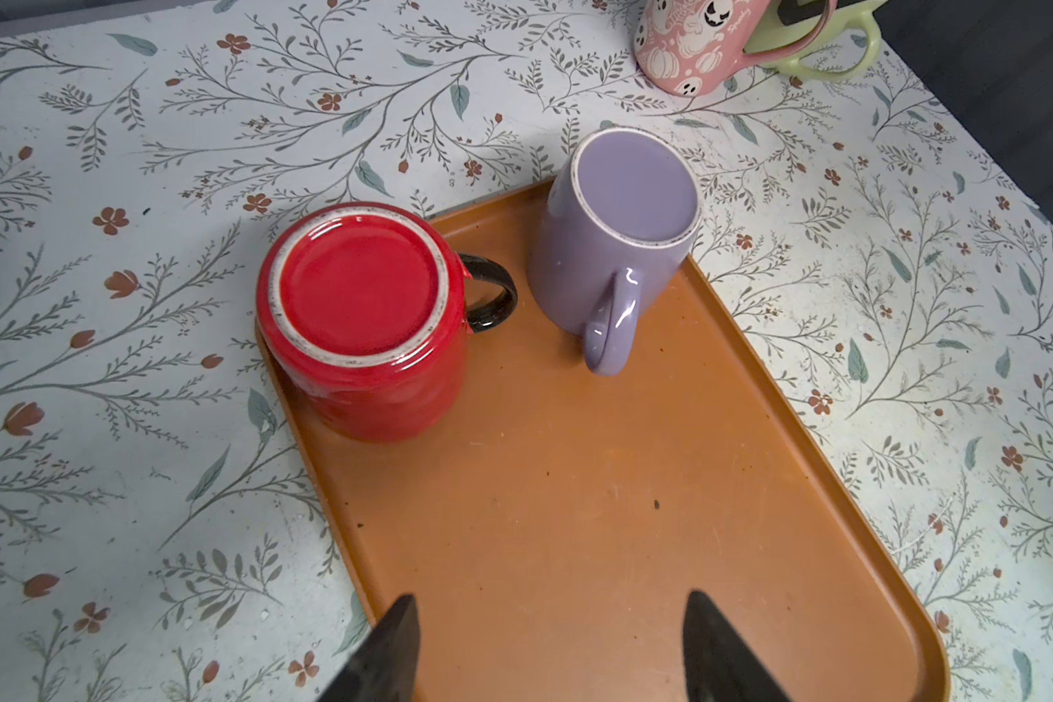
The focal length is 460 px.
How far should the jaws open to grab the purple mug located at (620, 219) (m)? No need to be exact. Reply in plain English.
It measures about 0.08 m.
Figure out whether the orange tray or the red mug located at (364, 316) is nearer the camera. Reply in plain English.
Should be the red mug.
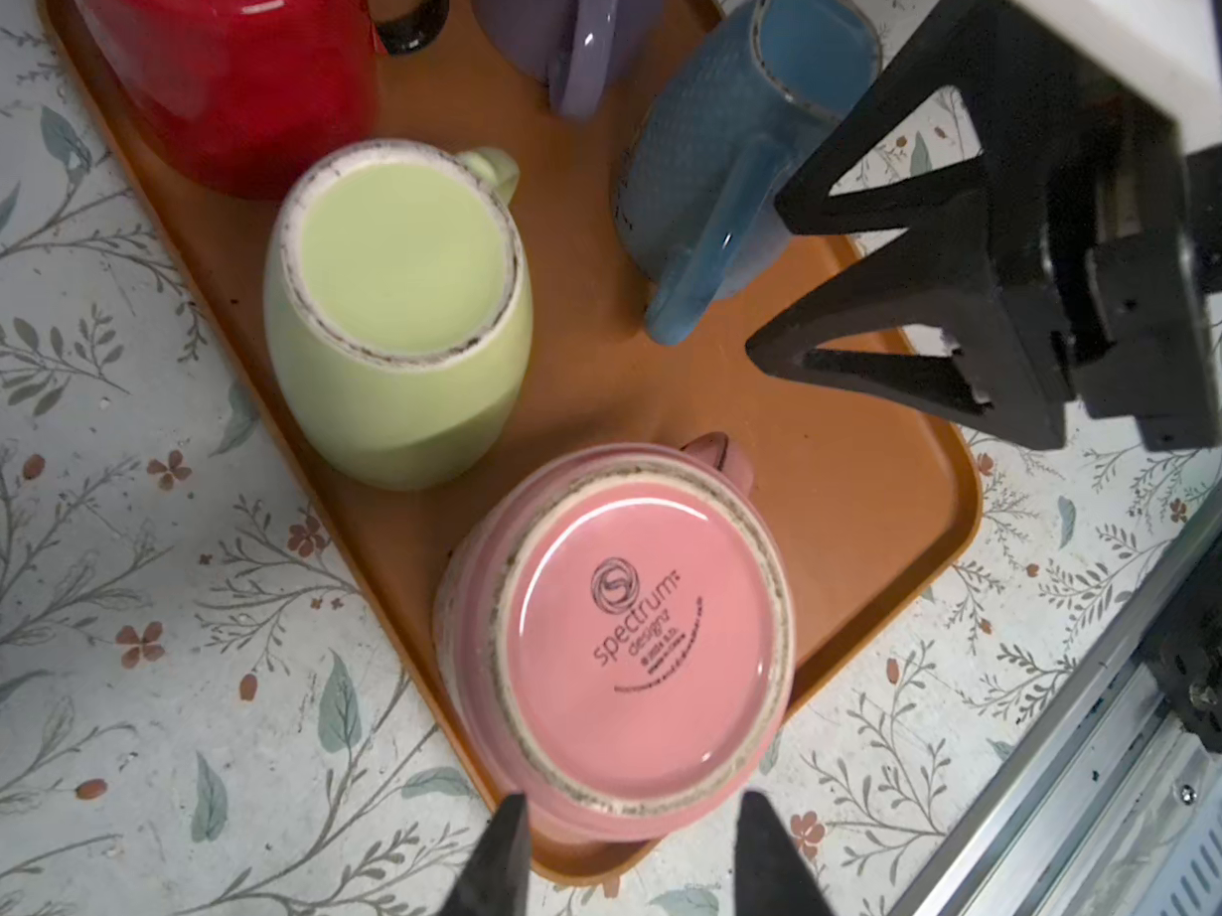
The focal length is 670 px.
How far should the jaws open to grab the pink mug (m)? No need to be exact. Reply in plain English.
It measures about 0.08 m.
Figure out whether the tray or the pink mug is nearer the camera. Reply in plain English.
Should be the pink mug.
